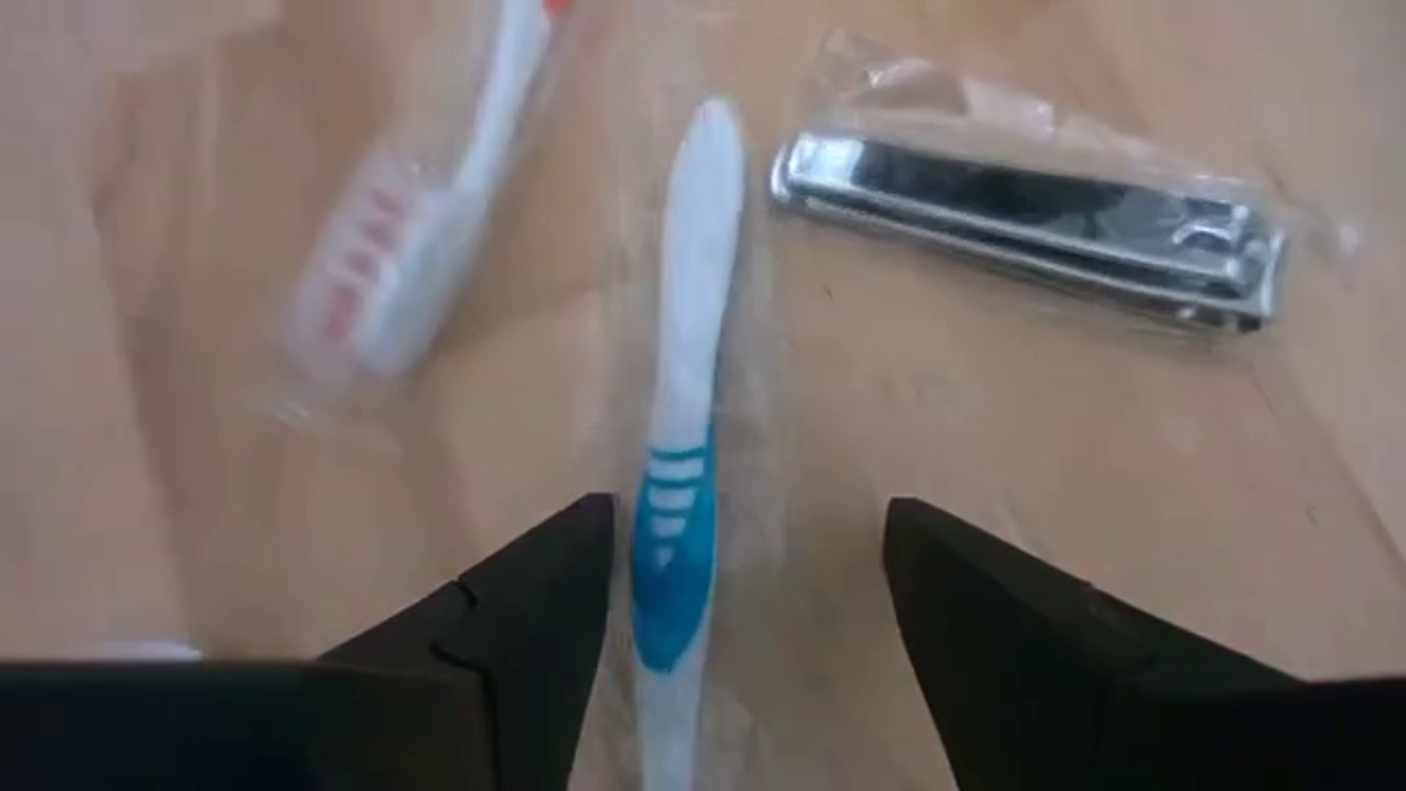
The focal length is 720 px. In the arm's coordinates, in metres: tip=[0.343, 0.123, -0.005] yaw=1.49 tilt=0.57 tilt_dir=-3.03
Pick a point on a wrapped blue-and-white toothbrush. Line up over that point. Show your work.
Wrapped blue-and-white toothbrush: pixel (675, 460)
Where the gripper would land: (766, 521)
Gap right in the picture ≈ -0.015 m
Gap up in the picture ≈ 0.009 m
Picture right, in the arm's axes = (cos(yaw), sin(yaw)) = (cos(1.49), sin(1.49)) = (0.081, 0.997)
Picture up, in the arm's axes = (-sin(yaw), cos(yaw)) = (-0.997, 0.081)
Move = gap right × picture right + gap up × picture up = -0.015 × (0.081, 0.997) + 0.009 × (-0.997, 0.081) = (-0.010, -0.014) m
New position = tip + move = (0.343, 0.123) + (-0.010, -0.014) = (0.333, 0.109) m
Distance to move = √((-0.010)² + (-0.014)²) = 0.017 m
Lined up before the move (within 0.02 m)? 0.017 < 0.02, so yes
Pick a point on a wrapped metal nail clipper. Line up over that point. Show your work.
Wrapped metal nail clipper: pixel (1022, 209)
Where the gripper would land: (766, 521)
Gap right in the picture ≈ 0.042 m
Gap up in the picture ≈ 0.051 m
Picture right, in the arm's axes = (cos(yaw), sin(yaw)) = (cos(1.49), sin(1.49)) = (0.081, 0.997)
Picture up, in the arm's axes = (-sin(yaw), cos(yaw)) = (-0.997, 0.081)
Move = gap right × picture right + gap up × picture up = 0.042 × (0.081, 0.997) + 0.051 × (-0.997, 0.081) = (-0.047, 0.046) m
New position = tip + move = (0.343, 0.123) + (-0.047, 0.046) = (0.296, 0.169) m
Distance to move = √((-0.047)² + 0.046²) = 0.066 m
Lined up before the move (within 0.02 m)? 0.066 ≥ 0.02, so no
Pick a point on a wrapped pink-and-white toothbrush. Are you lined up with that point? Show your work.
Wrapped pink-and-white toothbrush: pixel (407, 231)
Where the gripper would land: (766, 521)
Gap right in the picture ≈ -0.059 m
Gap up in the picture ≈ 0.047 m
Picture right, in the arm's axes = (cos(yaw), sin(yaw)) = (cos(1.49), sin(1.49)) = (0.081, 0.997)
Picture up, in the arm's axes = (-sin(yaw), cos(yaw)) = (-0.997, 0.081)
Move = gap right × picture right + gap up × picture up = -0.059 × (0.081, 0.997) + 0.047 × (-0.997, 0.081) = (-0.052, -0.055) m
New position = tip + move = (0.343, 0.123) + (-0.052, -0.055) = (0.291, 0.068) m
Distance to move = √((-0.052)² + (-0.055)²) = 0.076 m
Lined up (within 0.02 m)? 0.076 ≥ 0.02, so no
